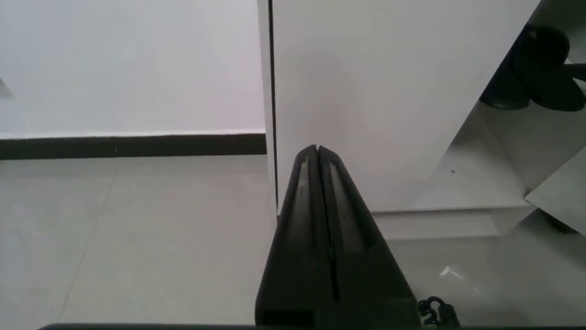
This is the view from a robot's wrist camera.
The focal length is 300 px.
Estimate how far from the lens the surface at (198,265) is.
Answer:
That's 53.5 centimeters.
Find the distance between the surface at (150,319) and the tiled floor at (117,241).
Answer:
That's roughly 16.4 centimeters.
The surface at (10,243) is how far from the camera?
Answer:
It's about 55.0 centimeters away.
